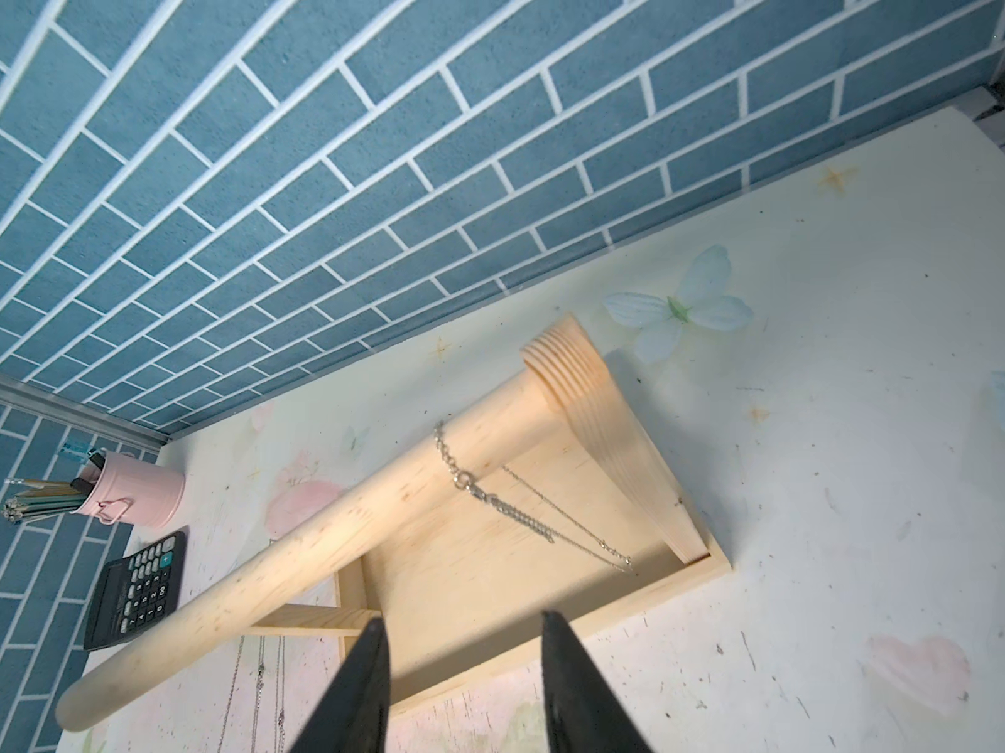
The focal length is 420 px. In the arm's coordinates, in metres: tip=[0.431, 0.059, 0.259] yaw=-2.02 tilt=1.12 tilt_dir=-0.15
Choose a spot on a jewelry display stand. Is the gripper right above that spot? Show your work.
Jewelry display stand: pixel (429, 560)
Spot straight below the gripper: (661, 665)
Gap right in the picture ≈ -0.183 m
Gap up in the picture ≈ 0.080 m
Picture right, in the arm's axes = (cos(yaw), sin(yaw)) = (cos(-2.02), sin(-2.02)) = (-0.434, -0.901)
Picture up, in the arm's axes = (-sin(yaw), cos(yaw)) = (0.901, -0.434)
Move = gap right × picture right + gap up × picture up = -0.183 × (-0.434, -0.901) + 0.080 × (0.901, -0.434) = (0.152, 0.130) m
Goal = tip + move = (0.431, 0.059) + (0.152, 0.130) = (0.583, 0.189) m
Distance to move = √(0.152² + 0.130²) = 0.200 m
Lined up (within 0.02 m)? 0.200 ≥ 0.02, so no
